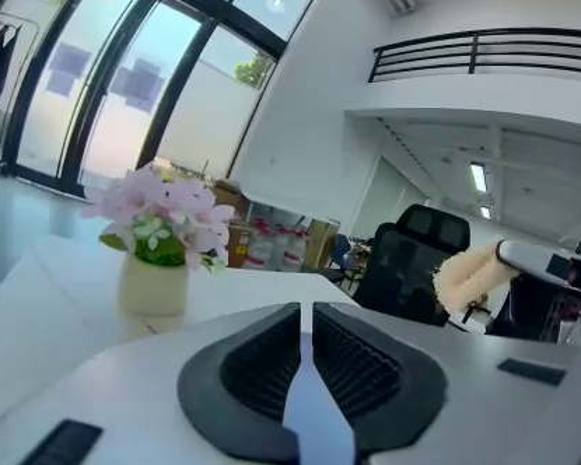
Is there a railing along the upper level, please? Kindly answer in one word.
Yes
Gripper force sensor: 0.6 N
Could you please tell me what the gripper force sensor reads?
The gripper force sensor reads 0.6 N.
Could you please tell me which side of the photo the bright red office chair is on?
The chair is black, on the right.
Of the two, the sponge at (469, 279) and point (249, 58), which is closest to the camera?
The sponge at (469, 279)
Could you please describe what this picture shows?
A black gripper reaches over a white table with a potted flower arrangement, in a bright, high-ceilinged room with an office chair and large windows.
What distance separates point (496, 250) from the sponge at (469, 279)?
Approx. 0.04 m
